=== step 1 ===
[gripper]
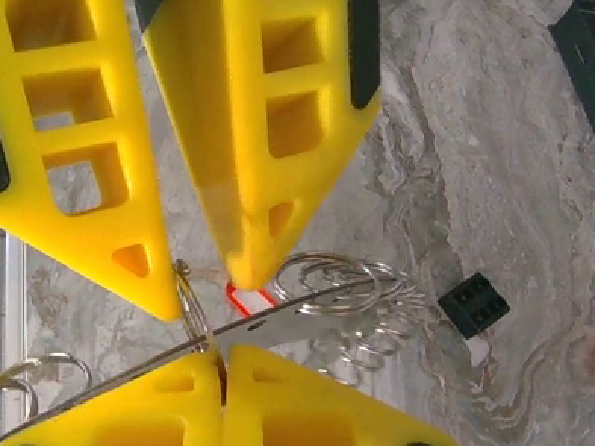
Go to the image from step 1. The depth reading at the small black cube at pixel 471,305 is 39.4cm.
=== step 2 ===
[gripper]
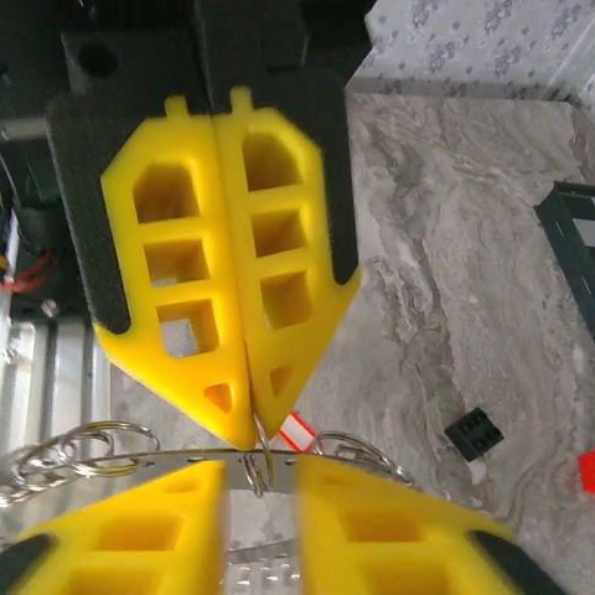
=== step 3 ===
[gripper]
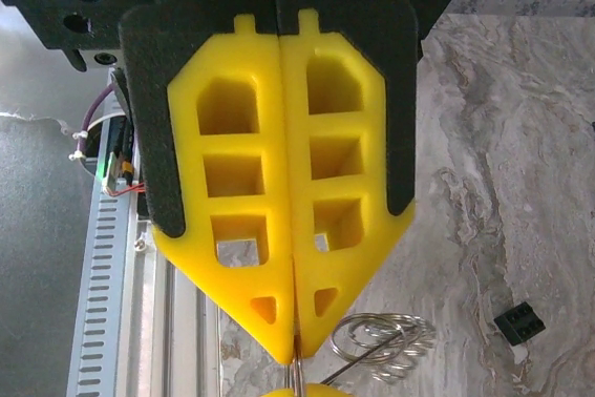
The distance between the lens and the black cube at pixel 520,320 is 39.8cm.
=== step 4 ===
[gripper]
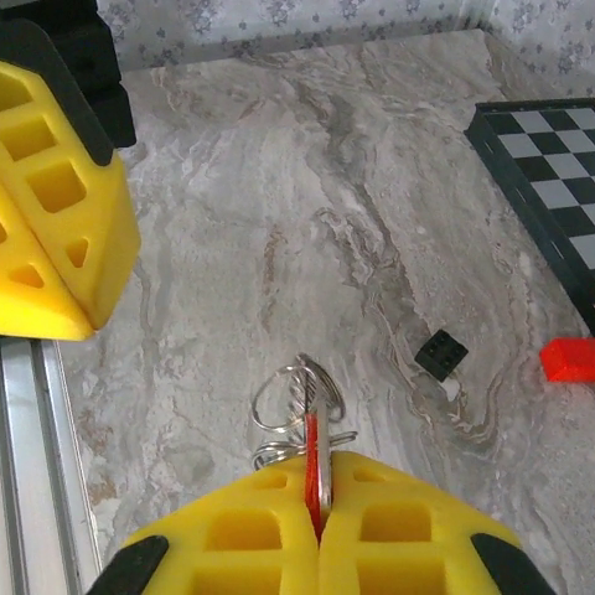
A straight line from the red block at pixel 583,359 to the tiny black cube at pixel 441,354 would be 12.2cm long.
